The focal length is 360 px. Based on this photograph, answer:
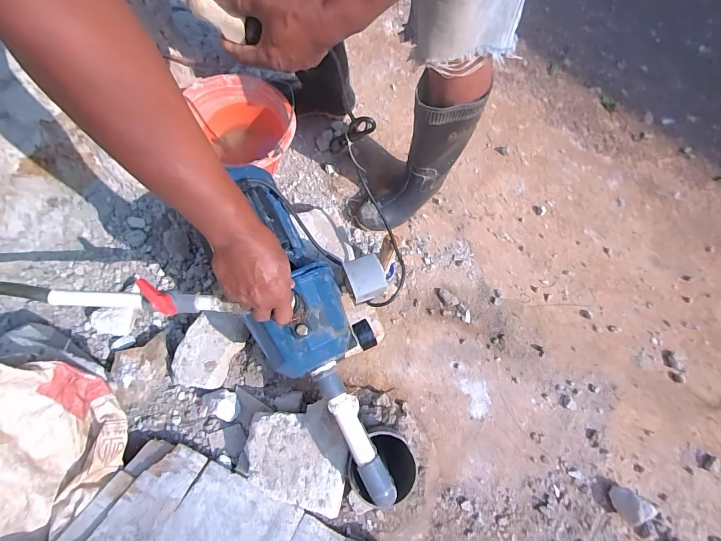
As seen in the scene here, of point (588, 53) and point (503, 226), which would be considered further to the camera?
point (588, 53)

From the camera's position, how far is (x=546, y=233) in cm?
100.7

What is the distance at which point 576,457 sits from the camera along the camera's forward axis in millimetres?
837

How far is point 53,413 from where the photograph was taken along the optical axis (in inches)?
24.80

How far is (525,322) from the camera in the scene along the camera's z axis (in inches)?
36.79

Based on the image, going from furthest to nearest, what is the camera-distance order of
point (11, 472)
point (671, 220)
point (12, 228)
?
point (671, 220), point (12, 228), point (11, 472)

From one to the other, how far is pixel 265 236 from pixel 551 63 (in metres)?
1.163

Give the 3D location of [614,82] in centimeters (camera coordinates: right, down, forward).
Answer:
(78.6, -58.3, 111.5)

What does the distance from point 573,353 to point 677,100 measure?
35.45 inches

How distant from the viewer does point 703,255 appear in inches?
39.14

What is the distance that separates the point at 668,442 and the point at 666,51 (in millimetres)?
1187

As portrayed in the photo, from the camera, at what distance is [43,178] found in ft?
2.551

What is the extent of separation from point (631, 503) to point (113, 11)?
1.160m

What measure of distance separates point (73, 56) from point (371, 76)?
0.954 meters

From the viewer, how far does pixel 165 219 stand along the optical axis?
89.5cm

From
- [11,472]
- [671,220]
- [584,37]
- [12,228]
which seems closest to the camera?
[11,472]

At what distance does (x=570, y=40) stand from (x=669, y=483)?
1245 millimetres

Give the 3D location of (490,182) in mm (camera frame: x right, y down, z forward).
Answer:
(369, -250, 1020)

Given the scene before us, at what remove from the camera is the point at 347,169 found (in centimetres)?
100.7

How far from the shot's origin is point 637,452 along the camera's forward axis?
2.796 feet

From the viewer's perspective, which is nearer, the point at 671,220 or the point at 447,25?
the point at 447,25

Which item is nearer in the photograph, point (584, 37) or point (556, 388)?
point (556, 388)

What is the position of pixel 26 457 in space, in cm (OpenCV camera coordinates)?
(-54.8, 30.6, 59.0)
